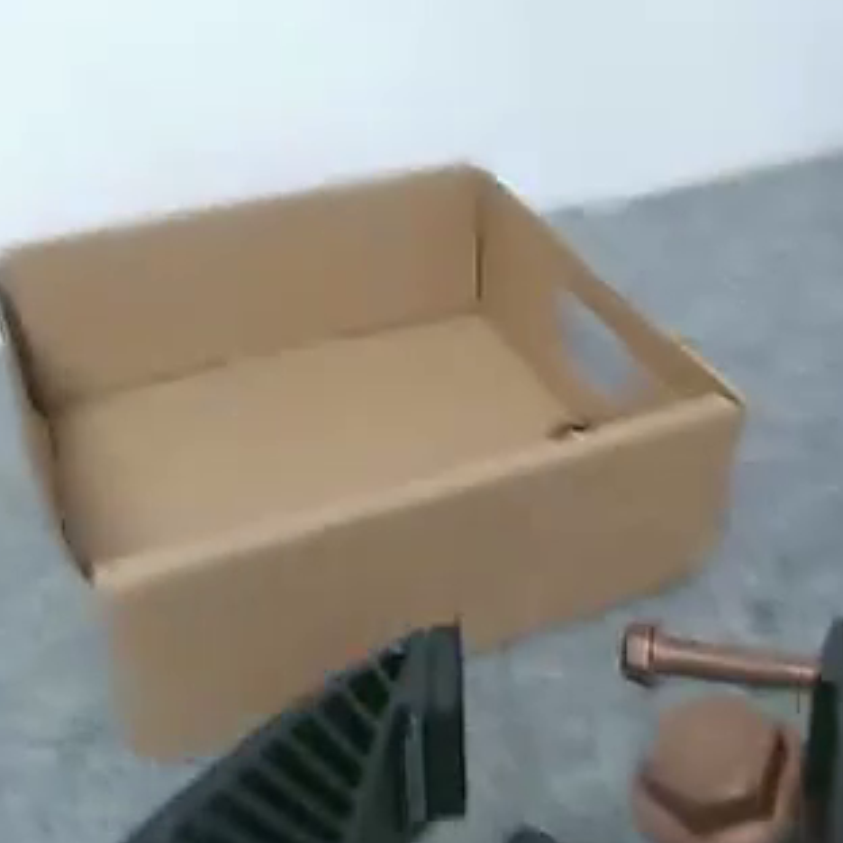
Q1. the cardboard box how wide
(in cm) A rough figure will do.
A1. Around 21 cm

